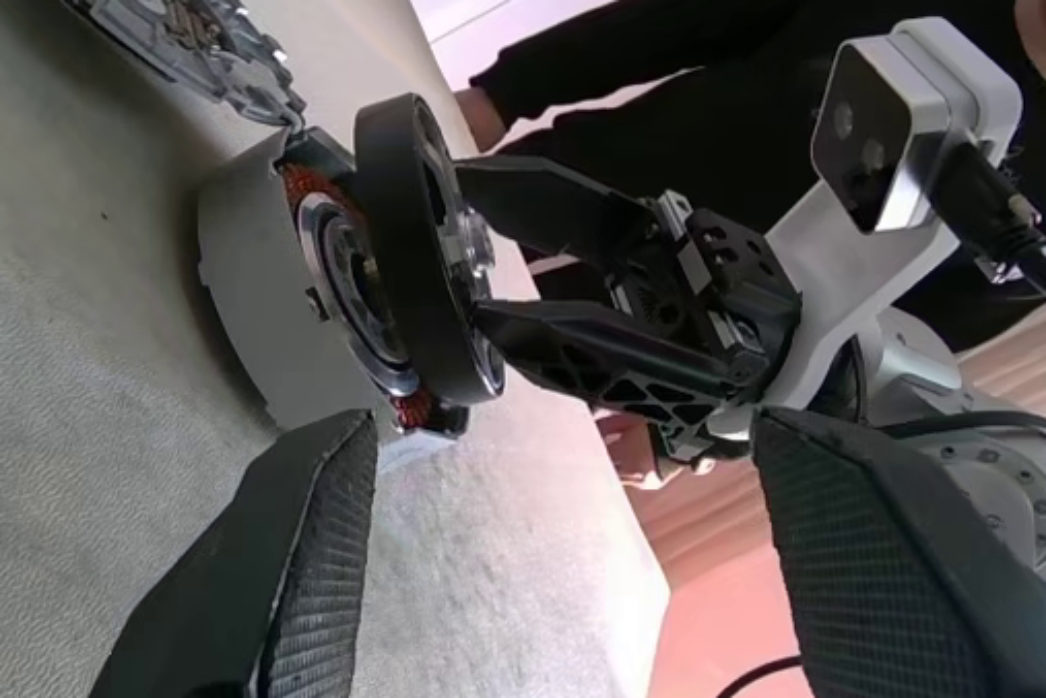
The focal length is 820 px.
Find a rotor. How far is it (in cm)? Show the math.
Pixel: (413, 255)
Opposite edges: (383, 101), (478, 402)
Size in pixels = sqrt((478 - 383)^2 + (402 - 101)^2) = 316 px
Physical size ≈ 8.5 cm
Distance from the camera = focal length * physical size / size in pixels = 820 * 8.5 / 316 = 22.1 cm
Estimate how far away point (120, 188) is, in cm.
19.7
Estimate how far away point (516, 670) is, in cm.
31.2
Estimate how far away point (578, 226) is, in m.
0.266
